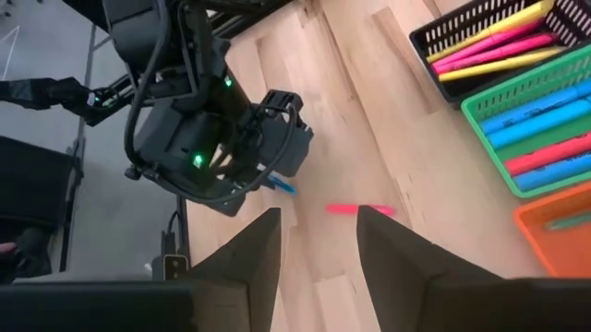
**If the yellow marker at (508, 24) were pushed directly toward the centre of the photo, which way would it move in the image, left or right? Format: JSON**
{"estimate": "left"}

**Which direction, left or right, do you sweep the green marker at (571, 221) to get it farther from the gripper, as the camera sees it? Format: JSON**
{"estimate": "right"}

